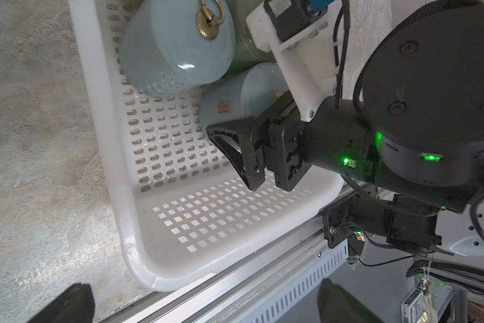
As seen in the photo, from the green canister at <241, 16> the gripper is off to the left.
The pale blue tea canister at <239, 98> is the target; the vertical direction the green canister at <241, 16> needs to travel in the image is down.
The blue ringed canister at <177, 31> is offset from the pale blue tea canister at <239, 98>, in the camera's directions, by 52 millimetres to the left, 33 millimetres up and 59 millimetres back.
